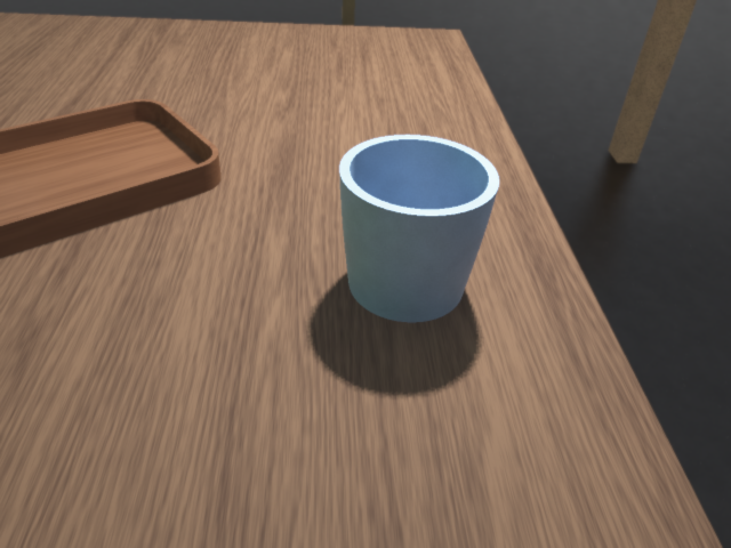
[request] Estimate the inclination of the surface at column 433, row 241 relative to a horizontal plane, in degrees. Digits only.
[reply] 86
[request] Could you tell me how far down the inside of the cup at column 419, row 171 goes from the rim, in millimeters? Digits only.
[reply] 58
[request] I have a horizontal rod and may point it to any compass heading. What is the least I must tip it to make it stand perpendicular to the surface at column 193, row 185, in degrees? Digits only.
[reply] 0
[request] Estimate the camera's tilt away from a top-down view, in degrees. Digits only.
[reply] 51
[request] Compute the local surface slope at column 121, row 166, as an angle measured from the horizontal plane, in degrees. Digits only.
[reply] 0
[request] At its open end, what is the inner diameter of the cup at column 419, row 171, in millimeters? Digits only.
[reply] 64
